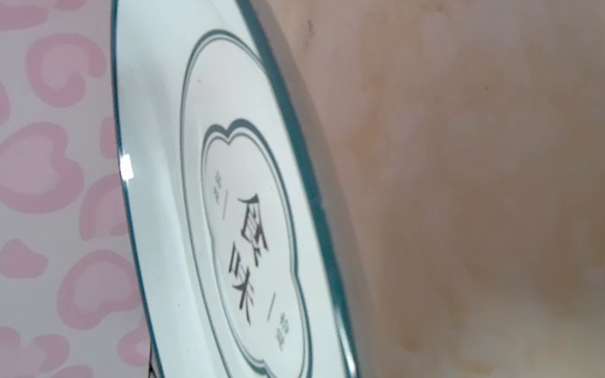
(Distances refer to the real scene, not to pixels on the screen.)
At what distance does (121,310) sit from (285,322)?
420 mm

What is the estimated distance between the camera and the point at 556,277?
137 mm

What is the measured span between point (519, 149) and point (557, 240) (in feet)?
0.091

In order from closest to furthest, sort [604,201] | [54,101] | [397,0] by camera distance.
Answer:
1. [604,201]
2. [397,0]
3. [54,101]

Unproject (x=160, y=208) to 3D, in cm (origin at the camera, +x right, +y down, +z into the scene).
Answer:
(-6.2, 0.7, 23.9)

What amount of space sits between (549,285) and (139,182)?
178mm

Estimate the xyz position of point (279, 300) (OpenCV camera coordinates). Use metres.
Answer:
(-0.005, 0.029, 0.147)

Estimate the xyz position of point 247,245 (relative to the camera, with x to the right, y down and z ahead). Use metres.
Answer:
(-0.016, 0.016, 0.165)

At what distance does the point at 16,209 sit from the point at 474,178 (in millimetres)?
419

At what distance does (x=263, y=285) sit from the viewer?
0.157m

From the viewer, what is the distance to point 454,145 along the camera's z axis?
0.554 ft

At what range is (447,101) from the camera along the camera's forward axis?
172 mm

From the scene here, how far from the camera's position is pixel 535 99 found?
0.459 feet

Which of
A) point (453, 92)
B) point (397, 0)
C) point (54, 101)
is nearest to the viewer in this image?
point (453, 92)

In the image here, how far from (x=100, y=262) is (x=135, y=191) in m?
0.288

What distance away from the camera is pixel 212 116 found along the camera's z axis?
17.1cm

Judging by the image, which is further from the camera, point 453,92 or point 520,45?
point 453,92

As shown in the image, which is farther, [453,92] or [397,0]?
[397,0]

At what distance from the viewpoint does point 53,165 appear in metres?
0.463

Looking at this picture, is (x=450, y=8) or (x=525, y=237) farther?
(x=450, y=8)

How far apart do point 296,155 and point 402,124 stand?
0.121 m

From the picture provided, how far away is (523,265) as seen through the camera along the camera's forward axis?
0.146 metres

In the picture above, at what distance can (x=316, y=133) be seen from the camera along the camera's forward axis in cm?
8.5
